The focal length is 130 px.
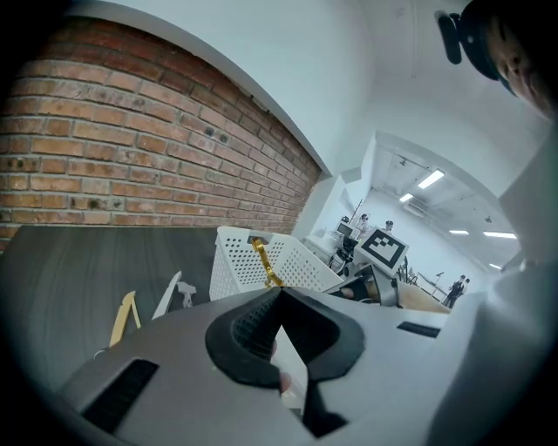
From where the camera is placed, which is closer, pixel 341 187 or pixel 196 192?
pixel 196 192

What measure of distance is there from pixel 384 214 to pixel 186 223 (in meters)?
6.308

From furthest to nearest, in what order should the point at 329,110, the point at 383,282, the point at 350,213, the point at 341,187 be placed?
the point at 350,213 > the point at 341,187 > the point at 329,110 > the point at 383,282

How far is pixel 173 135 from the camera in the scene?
350 mm

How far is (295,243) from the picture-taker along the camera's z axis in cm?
42.9

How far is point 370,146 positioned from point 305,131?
3.447 ft

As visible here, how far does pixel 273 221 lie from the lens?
111.4 centimetres

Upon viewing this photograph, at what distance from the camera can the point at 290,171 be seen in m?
0.956

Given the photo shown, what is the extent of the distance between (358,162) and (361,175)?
244mm

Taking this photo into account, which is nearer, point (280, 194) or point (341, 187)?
point (280, 194)

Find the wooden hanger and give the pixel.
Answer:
(124, 315)

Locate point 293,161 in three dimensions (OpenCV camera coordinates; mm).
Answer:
(107, -454, 924)

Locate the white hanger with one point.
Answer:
[166,297]

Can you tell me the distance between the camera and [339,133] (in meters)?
0.941

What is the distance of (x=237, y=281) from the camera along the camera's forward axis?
16.9 cm

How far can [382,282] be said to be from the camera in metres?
0.127

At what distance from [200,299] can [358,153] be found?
159.0 cm

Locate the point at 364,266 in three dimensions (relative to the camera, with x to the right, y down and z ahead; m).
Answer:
(0.118, 0.061, 0.159)

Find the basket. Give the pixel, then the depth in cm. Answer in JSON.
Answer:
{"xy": [235, 261], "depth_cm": 34.5}

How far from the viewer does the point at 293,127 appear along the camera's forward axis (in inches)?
24.49
